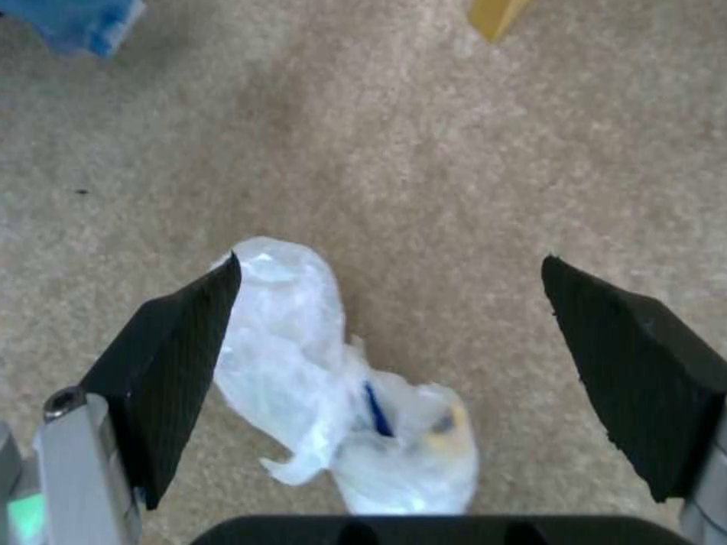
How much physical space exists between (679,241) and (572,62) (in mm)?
127

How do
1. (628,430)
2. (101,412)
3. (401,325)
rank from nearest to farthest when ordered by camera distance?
(101,412), (628,430), (401,325)

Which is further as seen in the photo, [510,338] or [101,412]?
[510,338]

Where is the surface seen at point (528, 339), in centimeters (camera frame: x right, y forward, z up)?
(10.3, 23.2, -3.1)

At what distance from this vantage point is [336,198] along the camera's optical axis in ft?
0.808

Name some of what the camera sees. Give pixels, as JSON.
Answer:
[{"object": "white crumpled wad", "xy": [316, 364]}]

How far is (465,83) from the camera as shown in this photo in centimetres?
27.9

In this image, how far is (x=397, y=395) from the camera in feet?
0.640

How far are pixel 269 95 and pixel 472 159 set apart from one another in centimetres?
14.8

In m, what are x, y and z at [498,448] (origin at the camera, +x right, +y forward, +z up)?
(0.078, 0.214, -0.076)

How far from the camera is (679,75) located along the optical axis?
298mm

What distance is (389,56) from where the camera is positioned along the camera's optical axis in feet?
0.916

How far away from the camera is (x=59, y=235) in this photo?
0.753 ft

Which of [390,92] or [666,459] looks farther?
[390,92]

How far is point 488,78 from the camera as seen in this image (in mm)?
282

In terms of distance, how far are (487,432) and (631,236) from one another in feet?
0.492

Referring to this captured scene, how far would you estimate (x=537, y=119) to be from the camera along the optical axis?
0.275 meters

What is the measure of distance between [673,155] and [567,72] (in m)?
0.091
